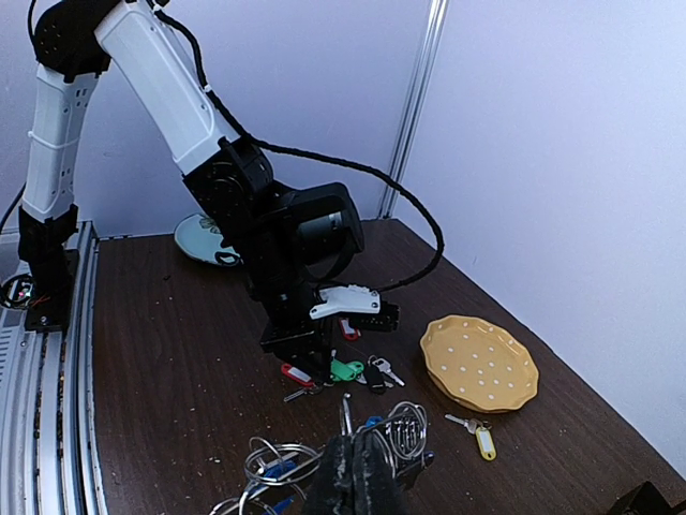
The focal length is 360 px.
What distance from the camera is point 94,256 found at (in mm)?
537

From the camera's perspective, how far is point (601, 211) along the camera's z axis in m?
0.496

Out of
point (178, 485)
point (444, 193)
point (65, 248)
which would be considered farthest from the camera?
point (444, 193)

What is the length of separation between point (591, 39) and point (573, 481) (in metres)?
0.688

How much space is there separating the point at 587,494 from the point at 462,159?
0.670m

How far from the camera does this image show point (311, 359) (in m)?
0.410

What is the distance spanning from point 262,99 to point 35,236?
1.626ft

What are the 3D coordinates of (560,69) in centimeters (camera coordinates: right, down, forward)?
(38.3, -33.4, 52.1)

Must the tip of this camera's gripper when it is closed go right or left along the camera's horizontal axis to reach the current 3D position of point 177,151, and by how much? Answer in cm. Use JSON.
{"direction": "left", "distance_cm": 15.3}

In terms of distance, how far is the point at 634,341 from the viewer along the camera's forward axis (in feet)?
1.482

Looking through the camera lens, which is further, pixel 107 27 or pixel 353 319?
pixel 353 319

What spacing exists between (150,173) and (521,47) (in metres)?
0.773

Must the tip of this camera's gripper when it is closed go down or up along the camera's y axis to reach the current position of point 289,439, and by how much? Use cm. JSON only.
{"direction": "down", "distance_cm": 14.6}

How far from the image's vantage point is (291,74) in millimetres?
677

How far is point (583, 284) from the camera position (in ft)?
1.751

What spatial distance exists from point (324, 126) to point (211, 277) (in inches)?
16.60

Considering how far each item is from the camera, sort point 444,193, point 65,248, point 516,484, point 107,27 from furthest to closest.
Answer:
point 444,193
point 65,248
point 516,484
point 107,27

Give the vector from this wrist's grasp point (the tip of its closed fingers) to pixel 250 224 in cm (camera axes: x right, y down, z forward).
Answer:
(-8.8, -8.1, 22.5)

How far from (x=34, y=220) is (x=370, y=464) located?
19.45 inches

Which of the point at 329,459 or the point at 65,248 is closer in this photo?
the point at 329,459

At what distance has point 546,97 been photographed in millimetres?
557

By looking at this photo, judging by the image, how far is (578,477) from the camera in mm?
351

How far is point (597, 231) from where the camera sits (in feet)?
1.662

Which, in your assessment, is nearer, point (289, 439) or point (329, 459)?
point (329, 459)

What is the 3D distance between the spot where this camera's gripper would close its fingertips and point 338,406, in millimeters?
344

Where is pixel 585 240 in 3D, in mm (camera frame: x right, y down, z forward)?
(404, -23, 526)

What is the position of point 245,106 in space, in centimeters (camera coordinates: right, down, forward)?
(-20.4, -29.6, 67.0)
